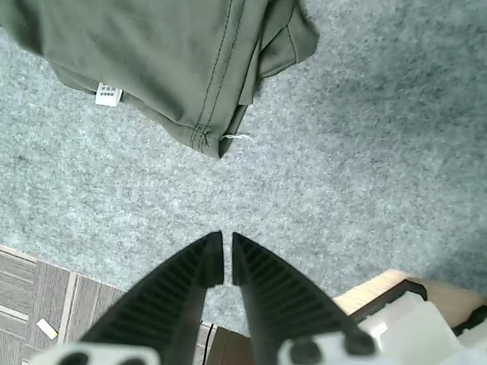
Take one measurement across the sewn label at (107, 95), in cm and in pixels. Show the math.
Real size ~ 1.5 cm
Endpoints: (96, 92), (120, 100)
Apparent size = sqrt((120 - 96)**2 + (100 - 92)**2) = 25 px
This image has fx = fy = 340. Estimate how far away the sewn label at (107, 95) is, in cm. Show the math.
Distance = focal length * real size / apparent size = 340 * 1.5 / 25 = 20.4 cm
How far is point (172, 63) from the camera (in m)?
0.188
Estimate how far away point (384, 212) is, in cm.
22.5
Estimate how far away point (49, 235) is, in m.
0.266
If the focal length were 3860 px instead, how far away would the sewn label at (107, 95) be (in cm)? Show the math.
Distance = focal length * real size / apparent size = 3860 * 1.5 / 25 = 231.6 cm
